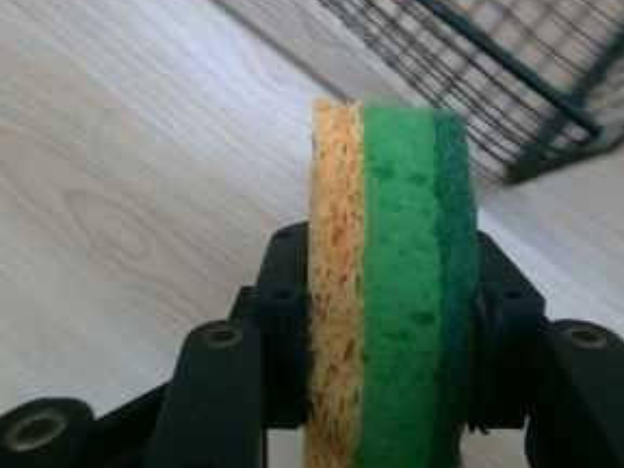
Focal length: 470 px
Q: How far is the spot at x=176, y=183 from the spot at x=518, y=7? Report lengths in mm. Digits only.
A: 166
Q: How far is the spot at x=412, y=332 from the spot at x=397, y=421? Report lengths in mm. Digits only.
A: 14
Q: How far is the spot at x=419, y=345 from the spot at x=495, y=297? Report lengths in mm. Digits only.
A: 15
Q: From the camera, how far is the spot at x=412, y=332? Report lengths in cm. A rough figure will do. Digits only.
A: 7
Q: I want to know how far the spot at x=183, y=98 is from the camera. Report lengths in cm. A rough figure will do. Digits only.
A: 21
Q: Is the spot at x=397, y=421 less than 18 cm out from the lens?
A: yes
